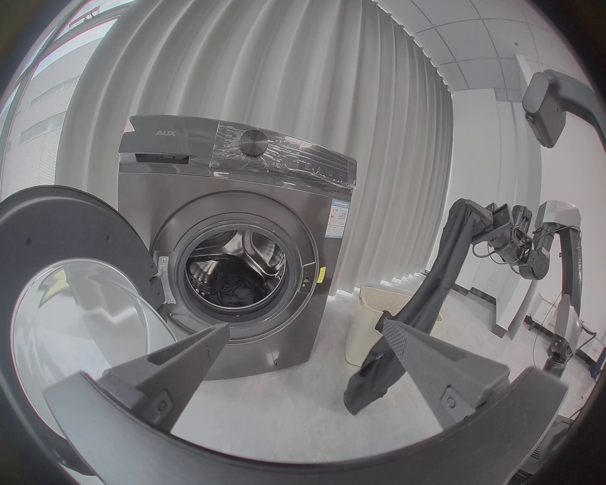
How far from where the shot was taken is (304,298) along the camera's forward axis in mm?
507

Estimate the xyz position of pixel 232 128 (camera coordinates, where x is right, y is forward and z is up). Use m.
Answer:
(-0.145, 0.282, 0.236)

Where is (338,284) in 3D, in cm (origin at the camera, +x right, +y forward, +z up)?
(26.7, 118.7, -31.1)

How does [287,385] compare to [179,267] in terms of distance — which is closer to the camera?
[179,267]

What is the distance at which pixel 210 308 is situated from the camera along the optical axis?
0.437 meters

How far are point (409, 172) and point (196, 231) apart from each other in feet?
5.150

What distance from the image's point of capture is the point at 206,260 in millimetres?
621

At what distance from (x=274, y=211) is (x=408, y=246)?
1.689 m

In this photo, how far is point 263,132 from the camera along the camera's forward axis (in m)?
0.313

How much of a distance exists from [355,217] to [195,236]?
96.0 cm

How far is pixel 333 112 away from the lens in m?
0.790

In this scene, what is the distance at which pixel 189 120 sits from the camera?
0.789ft

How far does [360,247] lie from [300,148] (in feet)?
3.223

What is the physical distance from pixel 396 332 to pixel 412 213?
5.500 ft

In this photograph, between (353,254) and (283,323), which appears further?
(353,254)

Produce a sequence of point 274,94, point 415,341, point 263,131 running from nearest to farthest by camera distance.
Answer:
point 415,341, point 263,131, point 274,94

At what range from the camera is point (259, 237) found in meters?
0.675

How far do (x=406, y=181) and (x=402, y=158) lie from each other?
20.4 centimetres

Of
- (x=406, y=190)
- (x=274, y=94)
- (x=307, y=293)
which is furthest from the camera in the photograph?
(x=406, y=190)

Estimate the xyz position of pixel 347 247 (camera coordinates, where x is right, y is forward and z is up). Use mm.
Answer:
(315, 1119, -31)

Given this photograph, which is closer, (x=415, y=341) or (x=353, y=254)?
(x=415, y=341)

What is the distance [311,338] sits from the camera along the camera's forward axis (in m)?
0.586

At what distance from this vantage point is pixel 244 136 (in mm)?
287
